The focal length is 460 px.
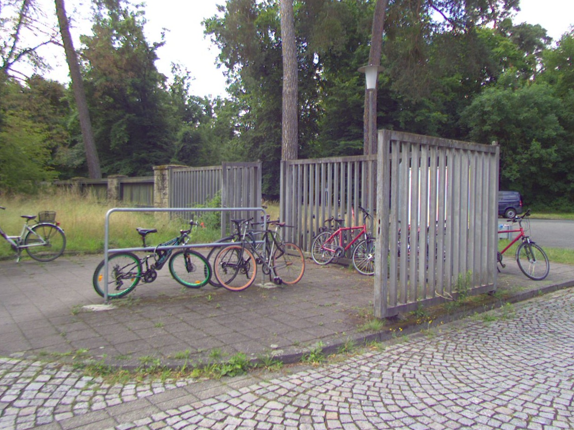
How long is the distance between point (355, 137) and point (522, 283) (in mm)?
32195

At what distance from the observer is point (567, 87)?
154 ft

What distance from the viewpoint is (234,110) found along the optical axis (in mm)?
65942

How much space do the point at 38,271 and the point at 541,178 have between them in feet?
152

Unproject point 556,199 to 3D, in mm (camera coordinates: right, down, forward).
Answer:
(26103, -1417, 45160)

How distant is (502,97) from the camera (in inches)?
1479

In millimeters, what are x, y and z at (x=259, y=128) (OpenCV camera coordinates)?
(-2438, -7325, 40521)

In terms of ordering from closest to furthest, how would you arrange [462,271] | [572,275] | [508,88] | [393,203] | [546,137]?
[393,203], [462,271], [572,275], [508,88], [546,137]

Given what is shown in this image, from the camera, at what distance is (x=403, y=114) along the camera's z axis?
119 feet

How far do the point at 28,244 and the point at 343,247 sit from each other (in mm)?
5964

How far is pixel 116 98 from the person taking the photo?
47.5 m

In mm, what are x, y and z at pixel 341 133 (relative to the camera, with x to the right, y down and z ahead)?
(4791, -7007, 40655)

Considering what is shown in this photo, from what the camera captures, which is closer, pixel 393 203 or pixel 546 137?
pixel 393 203

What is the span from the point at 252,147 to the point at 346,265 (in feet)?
126

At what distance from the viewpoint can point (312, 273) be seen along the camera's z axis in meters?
8.27

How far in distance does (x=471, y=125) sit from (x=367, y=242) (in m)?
34.8

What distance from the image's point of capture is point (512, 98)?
3802 cm

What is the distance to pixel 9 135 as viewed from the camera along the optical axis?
79.1 ft

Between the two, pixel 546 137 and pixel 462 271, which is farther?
pixel 546 137

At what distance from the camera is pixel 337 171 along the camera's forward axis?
9524 mm

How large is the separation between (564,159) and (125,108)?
45.5 meters

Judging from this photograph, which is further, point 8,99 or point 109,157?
point 109,157

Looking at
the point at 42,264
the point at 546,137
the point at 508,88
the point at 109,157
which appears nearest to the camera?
the point at 42,264
